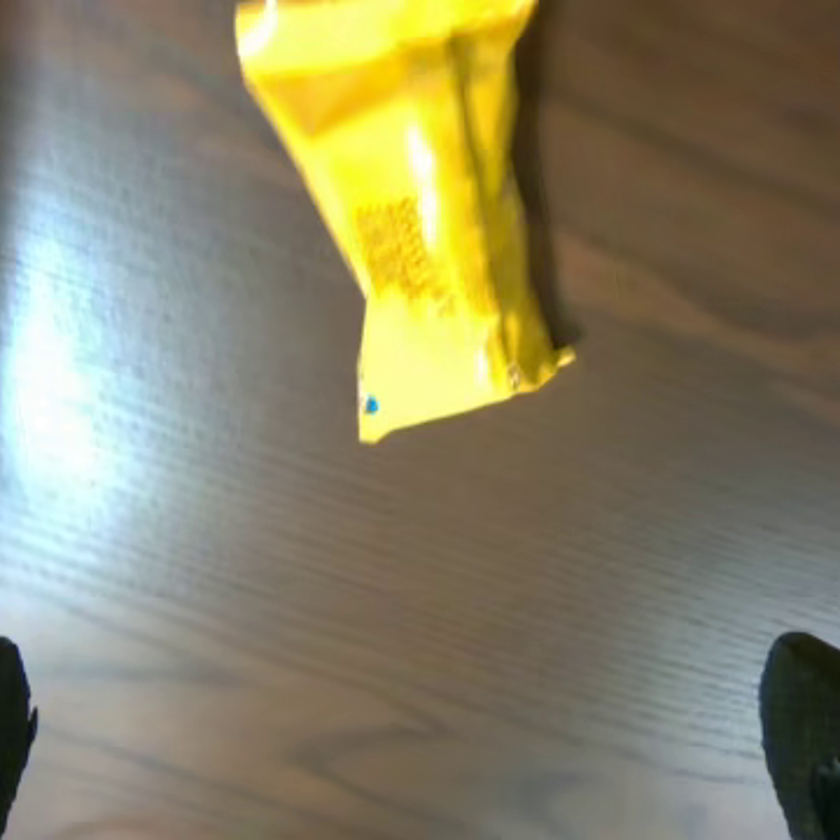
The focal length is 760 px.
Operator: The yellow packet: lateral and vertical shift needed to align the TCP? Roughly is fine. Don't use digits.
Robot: zero inches to the left; three inches up
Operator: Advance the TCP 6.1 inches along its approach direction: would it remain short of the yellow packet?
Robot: no
